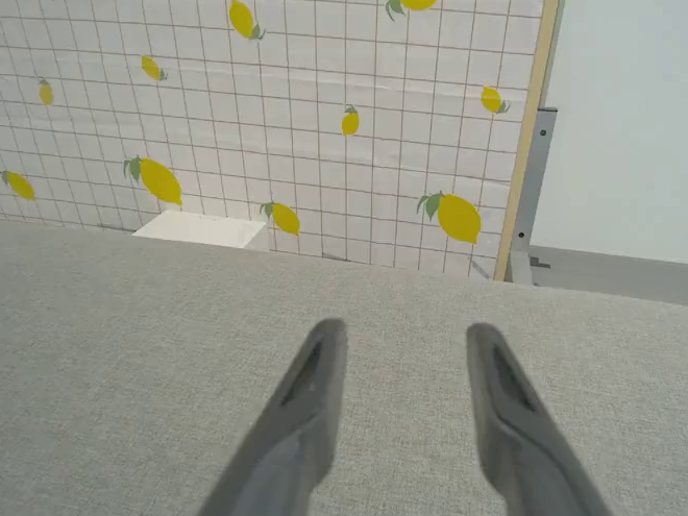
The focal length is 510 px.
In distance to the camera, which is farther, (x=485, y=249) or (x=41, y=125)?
(x=41, y=125)

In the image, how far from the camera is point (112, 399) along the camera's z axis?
1.015 ft

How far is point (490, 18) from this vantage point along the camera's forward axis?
0.76 metres

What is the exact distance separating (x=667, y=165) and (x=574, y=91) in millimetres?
234

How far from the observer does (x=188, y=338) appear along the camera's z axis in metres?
0.36

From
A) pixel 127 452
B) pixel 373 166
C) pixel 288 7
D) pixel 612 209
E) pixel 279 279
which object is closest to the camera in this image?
pixel 127 452

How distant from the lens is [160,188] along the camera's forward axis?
1061 millimetres

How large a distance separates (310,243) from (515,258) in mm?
421

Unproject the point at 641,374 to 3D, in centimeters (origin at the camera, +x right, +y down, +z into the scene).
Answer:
(20.3, 7.9, 33.1)

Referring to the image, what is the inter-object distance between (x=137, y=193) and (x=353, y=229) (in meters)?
0.45

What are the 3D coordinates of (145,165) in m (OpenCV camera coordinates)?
(-0.381, -0.178, 1.046)

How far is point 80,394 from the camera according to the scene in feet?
1.03

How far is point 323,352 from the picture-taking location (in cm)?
10.6

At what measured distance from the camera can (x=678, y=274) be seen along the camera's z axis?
41.03 inches

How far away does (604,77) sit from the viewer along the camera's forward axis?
2.997ft

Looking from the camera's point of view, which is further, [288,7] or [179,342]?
[288,7]

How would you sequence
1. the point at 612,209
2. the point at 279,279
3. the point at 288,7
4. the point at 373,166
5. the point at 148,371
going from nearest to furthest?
the point at 148,371
the point at 279,279
the point at 288,7
the point at 373,166
the point at 612,209

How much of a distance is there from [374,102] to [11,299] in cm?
62.2

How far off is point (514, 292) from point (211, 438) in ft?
0.89

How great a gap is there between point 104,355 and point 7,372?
0.06m

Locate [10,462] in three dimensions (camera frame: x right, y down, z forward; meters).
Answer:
(-0.171, 0.105, 0.271)

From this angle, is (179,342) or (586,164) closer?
(179,342)

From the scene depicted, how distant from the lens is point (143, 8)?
2.939 ft
